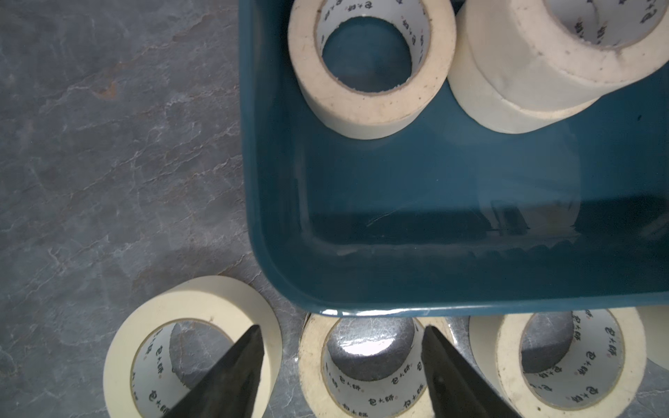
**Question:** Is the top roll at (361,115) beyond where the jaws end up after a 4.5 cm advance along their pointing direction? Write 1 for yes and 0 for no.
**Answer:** 1

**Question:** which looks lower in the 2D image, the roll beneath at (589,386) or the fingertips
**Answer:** the roll beneath at (589,386)

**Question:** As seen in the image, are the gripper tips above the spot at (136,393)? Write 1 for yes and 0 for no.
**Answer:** 1

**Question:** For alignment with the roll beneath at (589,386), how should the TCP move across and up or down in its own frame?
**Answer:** right by 19.3 cm, down by 11.1 cm

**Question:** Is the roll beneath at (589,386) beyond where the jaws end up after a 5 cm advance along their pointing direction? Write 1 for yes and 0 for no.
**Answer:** 0

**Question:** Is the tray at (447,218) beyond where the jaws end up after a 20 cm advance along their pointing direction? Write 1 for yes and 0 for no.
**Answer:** 0

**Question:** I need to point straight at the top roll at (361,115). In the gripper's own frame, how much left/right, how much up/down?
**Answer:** right by 1.4 cm, up by 6.8 cm

